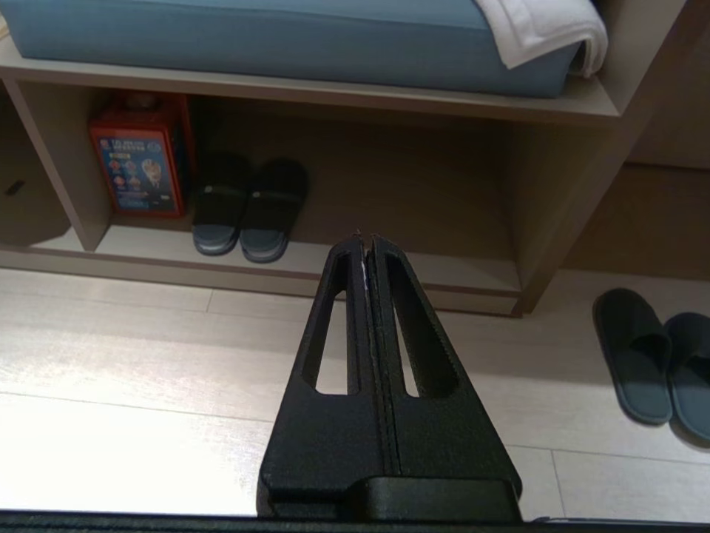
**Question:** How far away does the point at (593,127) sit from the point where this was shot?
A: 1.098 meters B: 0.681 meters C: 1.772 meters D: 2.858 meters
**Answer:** B

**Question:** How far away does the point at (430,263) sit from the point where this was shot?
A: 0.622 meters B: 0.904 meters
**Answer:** B

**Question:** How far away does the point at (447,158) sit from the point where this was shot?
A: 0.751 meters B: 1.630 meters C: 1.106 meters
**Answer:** C

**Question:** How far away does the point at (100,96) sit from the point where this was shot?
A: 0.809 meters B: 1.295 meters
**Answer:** A

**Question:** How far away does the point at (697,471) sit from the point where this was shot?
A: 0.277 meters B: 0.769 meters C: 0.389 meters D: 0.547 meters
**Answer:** B

